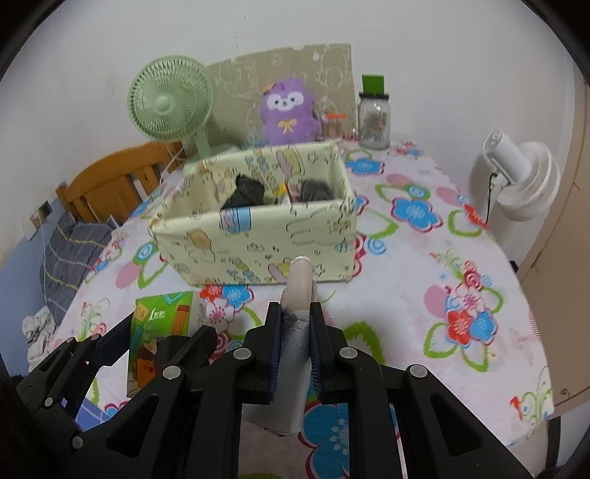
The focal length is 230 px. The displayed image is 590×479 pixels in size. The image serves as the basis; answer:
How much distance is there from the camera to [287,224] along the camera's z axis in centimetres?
17.7

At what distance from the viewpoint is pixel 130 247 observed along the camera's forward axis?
343 mm

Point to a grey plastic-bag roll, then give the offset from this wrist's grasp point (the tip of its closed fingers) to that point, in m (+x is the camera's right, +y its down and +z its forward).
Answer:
[295,331], offset (0.000, 0.002, -0.022)

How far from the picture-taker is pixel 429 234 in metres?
0.262

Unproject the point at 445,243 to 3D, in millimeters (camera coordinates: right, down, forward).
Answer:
(197, -13, 246)

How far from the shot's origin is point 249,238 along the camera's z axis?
190 mm

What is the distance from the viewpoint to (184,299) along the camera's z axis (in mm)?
124

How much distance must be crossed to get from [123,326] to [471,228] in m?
0.409

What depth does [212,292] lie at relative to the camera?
24.7 cm

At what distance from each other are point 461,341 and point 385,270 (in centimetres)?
11.4

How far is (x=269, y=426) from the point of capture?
0.081 metres

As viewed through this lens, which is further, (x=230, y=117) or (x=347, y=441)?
(x=230, y=117)

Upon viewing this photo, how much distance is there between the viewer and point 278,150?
278 millimetres

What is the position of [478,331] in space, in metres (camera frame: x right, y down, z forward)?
(0.184, 0.078, 0.159)

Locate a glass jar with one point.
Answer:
(374,117)

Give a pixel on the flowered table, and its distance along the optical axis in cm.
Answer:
(423,279), 21.6 cm

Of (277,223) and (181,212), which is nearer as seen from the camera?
(277,223)

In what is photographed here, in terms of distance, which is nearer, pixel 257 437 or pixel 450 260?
pixel 257 437

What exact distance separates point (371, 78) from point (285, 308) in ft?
1.676

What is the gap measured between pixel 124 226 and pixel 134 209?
51.8cm
